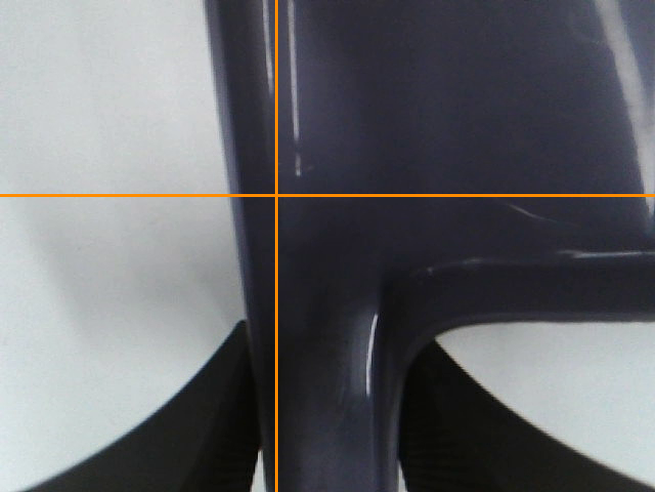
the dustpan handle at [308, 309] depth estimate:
0.13 m.
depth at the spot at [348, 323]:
0.13 m.
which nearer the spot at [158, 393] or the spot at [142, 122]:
The spot at [142, 122].
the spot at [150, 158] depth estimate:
0.12 m.
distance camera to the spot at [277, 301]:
0.13 m.
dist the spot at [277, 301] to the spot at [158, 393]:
0.05 m.
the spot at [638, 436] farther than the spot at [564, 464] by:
0.07 m.
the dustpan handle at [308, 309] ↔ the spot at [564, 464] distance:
0.07 m.
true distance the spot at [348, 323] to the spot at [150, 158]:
0.06 m.
